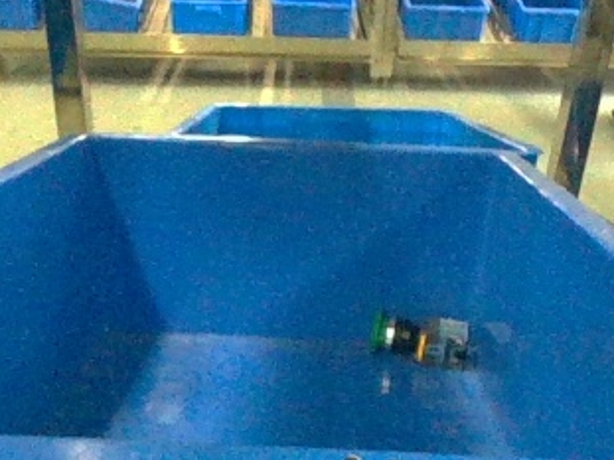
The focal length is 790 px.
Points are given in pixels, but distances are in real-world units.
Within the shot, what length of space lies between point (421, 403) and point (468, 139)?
44.1cm

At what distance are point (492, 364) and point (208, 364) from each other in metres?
0.222

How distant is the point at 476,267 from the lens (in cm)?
65.5

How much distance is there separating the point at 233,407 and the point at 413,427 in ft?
0.429

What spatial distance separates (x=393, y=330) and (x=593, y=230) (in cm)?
25.4

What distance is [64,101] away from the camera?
1035mm

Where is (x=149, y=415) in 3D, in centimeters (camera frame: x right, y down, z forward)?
(-11.3, 13.3, 55.6)

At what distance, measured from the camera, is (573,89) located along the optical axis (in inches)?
40.87

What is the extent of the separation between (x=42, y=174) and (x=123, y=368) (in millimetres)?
171

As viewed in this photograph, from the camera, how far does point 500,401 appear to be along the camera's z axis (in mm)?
547

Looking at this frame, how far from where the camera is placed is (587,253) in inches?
16.11

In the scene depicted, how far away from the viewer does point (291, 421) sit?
557mm

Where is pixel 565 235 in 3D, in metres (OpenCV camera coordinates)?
(0.144, 0.004, 0.447)

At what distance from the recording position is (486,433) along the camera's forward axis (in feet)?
1.784

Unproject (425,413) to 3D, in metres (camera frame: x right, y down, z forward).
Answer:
(0.086, 0.134, 0.569)

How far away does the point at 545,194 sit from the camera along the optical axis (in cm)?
50.1

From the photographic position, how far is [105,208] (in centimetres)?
65.3
